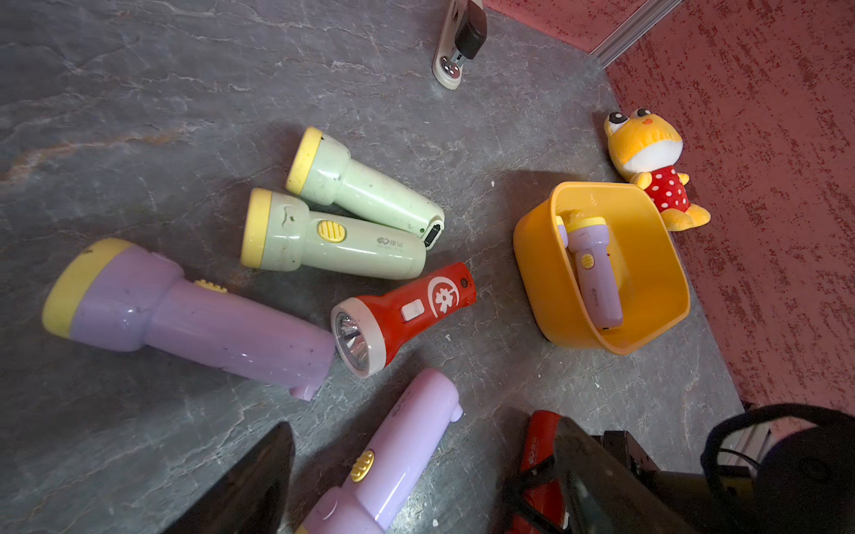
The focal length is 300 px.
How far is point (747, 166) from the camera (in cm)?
52.6
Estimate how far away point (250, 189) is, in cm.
21.0
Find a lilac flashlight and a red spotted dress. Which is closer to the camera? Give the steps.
Lilac flashlight: at (360, 507), depth ≈ 15.9 cm
Red spotted dress: at (666, 192), depth ≈ 47.0 cm
Depths: 15.9 < 47.0
Closer to the camera: lilac flashlight
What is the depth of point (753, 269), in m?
0.537
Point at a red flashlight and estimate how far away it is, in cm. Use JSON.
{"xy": [375, 323], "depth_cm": 17.9}
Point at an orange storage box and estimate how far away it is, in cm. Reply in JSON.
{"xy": [642, 254], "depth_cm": 42.0}
